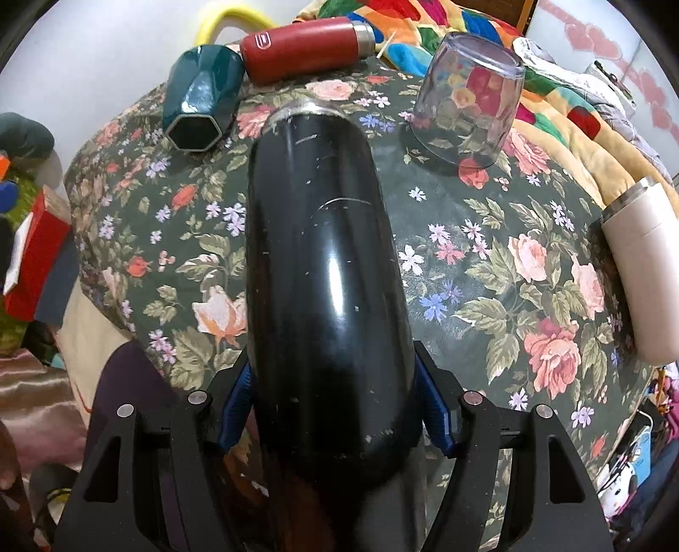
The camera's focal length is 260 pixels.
- How far back from the lens is the surface at (497, 159)? (Unit: inches)
= 6.2
- Compute the depth difference, the surface at (542, 347) minus the surface at (262, 298). (Unit: inches)
= 1.4
- please estimate depth for the surface at (314, 73)
(Unit: inches)
= 8.0
- need distance the surface at (542, 347) to the surface at (389, 229)
(Unit: inches)
= 4.9
- Checking: how far is the surface at (108, 233) from my camera right now? (Unit: inches)
= 6.5
- how far the surface at (497, 159) from the surface at (237, 171)
(Unit: inches)
= 7.7
- How far back from the lens is the surface at (389, 229)? (Unit: inches)
= 3.9
- How far back from the lens is the surface at (237, 171)? (Unit: inches)
= 6.6
